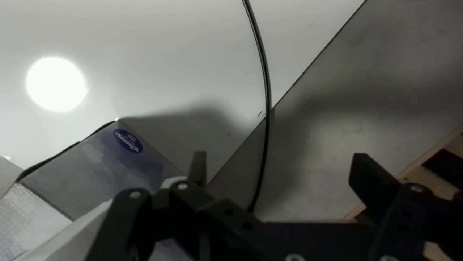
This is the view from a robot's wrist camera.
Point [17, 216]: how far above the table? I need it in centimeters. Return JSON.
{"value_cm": 13.5}
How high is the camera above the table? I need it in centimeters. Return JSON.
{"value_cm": 25.8}
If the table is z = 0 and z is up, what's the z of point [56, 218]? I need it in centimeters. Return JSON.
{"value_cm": 13.5}
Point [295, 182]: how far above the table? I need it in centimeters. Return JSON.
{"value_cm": 0.0}
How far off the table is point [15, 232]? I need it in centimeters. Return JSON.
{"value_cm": 13.6}
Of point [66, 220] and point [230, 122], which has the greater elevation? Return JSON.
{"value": "point [66, 220]"}
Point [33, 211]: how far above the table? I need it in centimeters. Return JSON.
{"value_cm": 13.5}
